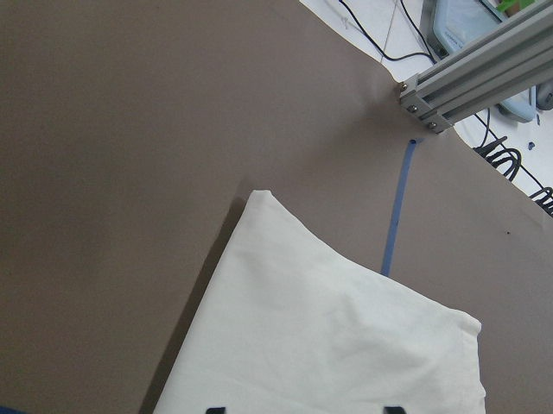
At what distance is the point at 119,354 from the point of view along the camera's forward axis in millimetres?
236

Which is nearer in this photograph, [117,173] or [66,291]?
[66,291]

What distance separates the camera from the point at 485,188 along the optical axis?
49.6 cm

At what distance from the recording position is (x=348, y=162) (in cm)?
37.9

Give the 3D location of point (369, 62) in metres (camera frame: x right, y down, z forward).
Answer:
(0.100, -0.159, 0.434)

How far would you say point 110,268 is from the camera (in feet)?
0.80

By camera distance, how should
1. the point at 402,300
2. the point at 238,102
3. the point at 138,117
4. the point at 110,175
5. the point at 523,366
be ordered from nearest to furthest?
the point at 110,175
the point at 138,117
the point at 238,102
the point at 402,300
the point at 523,366

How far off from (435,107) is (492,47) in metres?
0.08

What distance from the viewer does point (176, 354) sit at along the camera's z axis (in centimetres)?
25.4

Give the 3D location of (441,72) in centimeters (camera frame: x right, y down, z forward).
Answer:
(16.3, -13.6, 39.8)

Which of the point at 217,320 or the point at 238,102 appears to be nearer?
the point at 217,320

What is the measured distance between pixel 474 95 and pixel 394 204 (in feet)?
0.44

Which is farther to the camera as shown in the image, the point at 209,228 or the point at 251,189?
the point at 251,189

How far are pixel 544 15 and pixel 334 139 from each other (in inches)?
7.59

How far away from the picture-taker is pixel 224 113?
1.045 feet

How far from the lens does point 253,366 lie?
277 mm

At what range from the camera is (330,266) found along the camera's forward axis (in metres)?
0.34

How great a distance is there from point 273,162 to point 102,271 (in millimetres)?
156

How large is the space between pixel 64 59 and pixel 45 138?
0.06 meters

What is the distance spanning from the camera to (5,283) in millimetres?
215

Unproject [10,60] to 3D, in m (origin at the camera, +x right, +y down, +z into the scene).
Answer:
(-0.163, -0.091, 0.245)

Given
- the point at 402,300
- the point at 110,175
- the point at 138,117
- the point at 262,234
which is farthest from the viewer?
the point at 402,300

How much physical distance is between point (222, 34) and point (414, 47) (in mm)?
467
